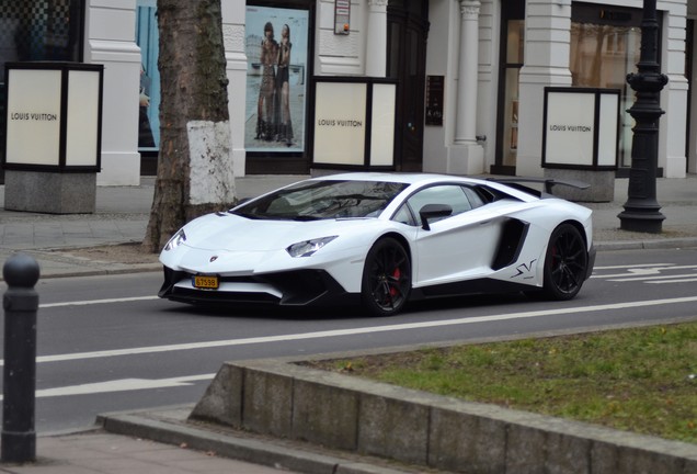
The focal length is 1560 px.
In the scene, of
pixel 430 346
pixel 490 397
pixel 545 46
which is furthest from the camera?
pixel 545 46

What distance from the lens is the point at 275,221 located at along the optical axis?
13.4 meters

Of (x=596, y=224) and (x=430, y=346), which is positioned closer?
(x=430, y=346)

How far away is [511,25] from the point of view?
38.2 meters

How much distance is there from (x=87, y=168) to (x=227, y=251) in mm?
9829

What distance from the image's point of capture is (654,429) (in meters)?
6.91

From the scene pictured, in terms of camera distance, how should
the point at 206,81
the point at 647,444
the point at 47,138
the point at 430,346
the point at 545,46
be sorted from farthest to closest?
1. the point at 545,46
2. the point at 47,138
3. the point at 206,81
4. the point at 430,346
5. the point at 647,444

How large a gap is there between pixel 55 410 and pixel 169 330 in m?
3.34

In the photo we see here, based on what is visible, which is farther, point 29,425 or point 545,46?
point 545,46

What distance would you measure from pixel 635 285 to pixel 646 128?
7.22 metres

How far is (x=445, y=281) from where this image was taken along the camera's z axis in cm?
1372

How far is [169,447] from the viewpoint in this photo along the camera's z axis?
7.83 meters

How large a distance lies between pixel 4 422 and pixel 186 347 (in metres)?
4.09

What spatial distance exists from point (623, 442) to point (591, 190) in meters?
22.5

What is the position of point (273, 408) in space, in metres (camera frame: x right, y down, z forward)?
(-0.37, 0.85, 7.80)

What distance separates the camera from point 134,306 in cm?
1375

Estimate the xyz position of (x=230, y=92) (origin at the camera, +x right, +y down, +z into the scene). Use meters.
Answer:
(-2.32, -2.84, 30.80)

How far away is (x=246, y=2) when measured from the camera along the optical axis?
31.9 meters

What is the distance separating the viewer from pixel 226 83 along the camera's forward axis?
1836 cm

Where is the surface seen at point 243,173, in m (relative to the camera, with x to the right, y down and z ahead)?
(-2.12, -1.28, 31.67)

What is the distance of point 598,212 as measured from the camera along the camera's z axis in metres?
26.7

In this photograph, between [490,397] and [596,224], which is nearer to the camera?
[490,397]

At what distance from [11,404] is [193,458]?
0.93 m
